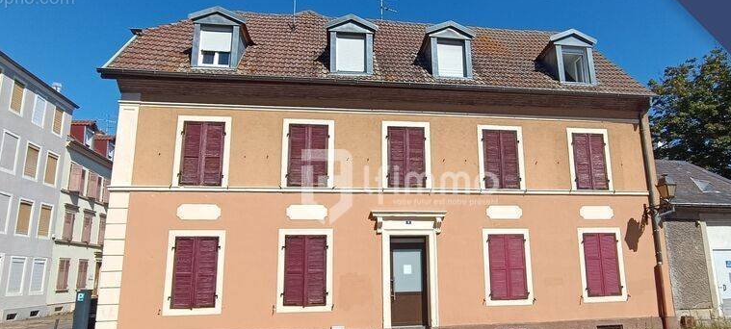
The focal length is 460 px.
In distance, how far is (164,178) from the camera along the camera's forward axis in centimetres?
1067

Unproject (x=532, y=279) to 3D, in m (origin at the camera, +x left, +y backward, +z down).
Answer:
(-3.98, -10.68, 2.74)

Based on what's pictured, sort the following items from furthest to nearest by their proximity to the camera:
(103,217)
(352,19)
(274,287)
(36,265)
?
(103,217) > (36,265) > (352,19) > (274,287)

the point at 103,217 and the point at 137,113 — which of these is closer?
the point at 137,113

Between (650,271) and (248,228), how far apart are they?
979cm

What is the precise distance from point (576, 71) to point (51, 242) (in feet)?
76.5

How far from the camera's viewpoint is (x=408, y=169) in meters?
11.1

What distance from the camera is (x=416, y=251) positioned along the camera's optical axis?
36.1ft

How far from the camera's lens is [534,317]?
34.4ft

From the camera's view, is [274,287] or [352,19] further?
[352,19]

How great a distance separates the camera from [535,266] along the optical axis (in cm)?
1078

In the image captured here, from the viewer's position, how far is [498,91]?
37.9 feet

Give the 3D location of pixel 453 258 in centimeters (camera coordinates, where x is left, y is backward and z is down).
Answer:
(-207, -1066, 220)

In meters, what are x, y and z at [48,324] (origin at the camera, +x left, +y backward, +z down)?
(12.35, -18.89, 6.31)

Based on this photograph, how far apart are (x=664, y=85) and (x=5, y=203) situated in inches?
1235

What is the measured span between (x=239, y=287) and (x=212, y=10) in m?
6.70

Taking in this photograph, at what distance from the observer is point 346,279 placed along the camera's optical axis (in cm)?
1040

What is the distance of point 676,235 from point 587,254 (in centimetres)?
294

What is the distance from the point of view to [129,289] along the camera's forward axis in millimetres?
10042

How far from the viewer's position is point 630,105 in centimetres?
1192

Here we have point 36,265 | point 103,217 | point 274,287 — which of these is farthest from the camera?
point 103,217

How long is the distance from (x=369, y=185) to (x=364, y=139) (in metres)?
1.12

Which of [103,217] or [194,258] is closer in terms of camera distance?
[194,258]
